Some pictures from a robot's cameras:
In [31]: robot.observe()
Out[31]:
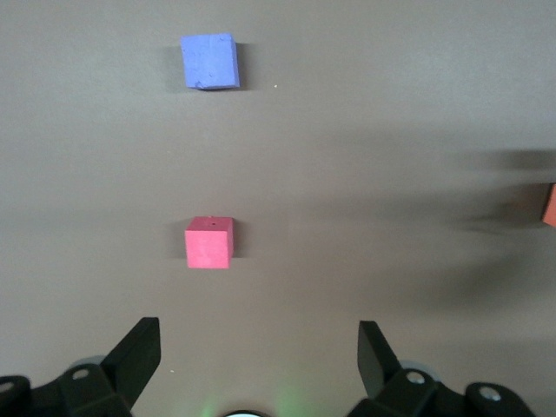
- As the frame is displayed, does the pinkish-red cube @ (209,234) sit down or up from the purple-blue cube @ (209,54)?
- Down
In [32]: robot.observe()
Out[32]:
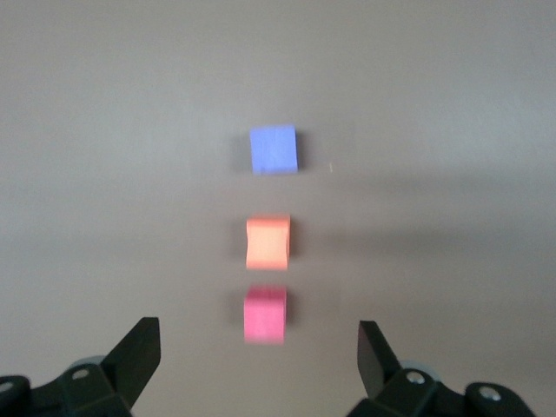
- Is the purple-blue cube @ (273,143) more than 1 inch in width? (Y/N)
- Y
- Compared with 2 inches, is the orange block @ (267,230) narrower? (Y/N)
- N
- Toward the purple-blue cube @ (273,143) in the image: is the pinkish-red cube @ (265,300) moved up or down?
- Up
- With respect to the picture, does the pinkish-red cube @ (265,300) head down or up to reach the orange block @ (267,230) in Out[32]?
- Up
